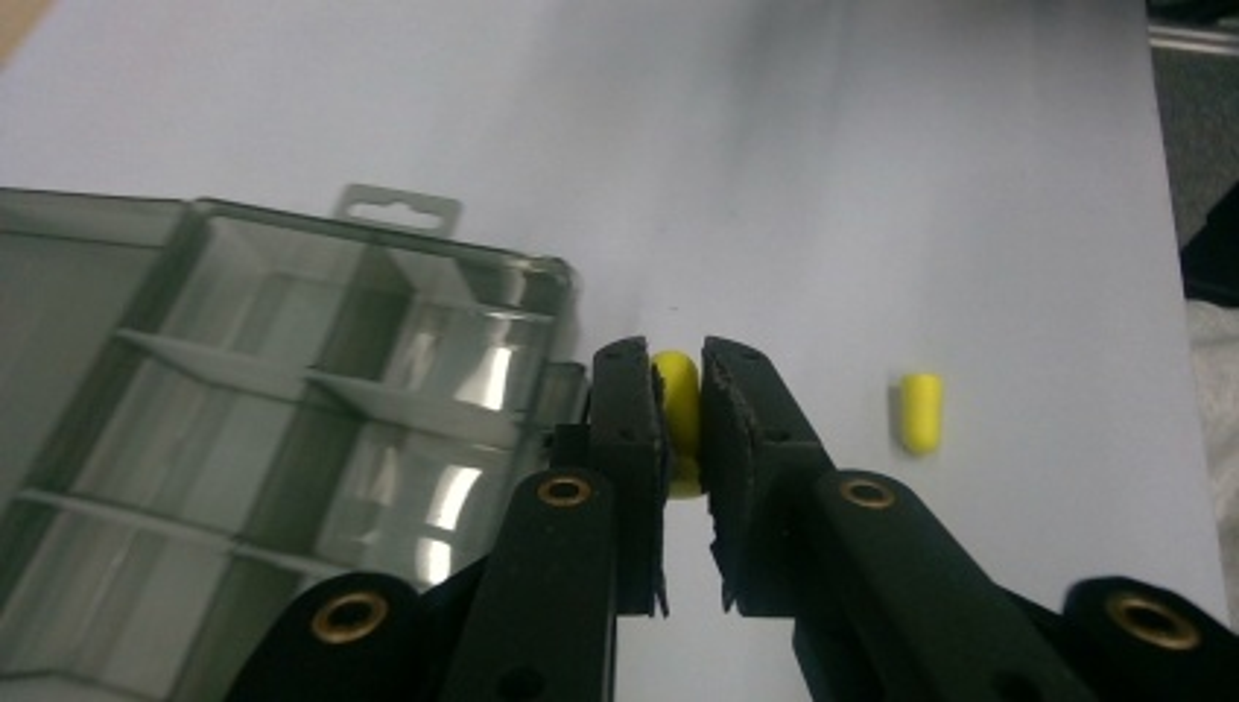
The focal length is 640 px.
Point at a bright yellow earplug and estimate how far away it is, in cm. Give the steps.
Position in the image: (921, 384)
Edges: (921, 375), (921, 454)
Span in pixels = 454 - 375 = 79 px
True span: about 2.5 cm
Depth = focal length * true span / span in pixels = 640 * 2.5 / 79 = 20.3 cm
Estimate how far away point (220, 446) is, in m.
0.214
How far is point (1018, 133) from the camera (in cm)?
25.1
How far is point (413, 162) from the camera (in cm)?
26.0
